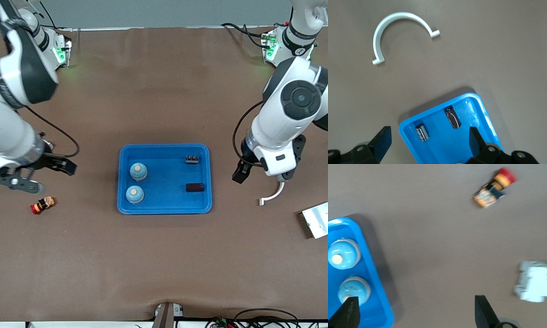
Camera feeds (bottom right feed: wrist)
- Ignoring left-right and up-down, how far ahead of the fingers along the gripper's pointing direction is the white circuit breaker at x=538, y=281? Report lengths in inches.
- Roughly 8.8 in.
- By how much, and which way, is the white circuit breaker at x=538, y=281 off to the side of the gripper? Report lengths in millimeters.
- I'd say 233 mm to the right.
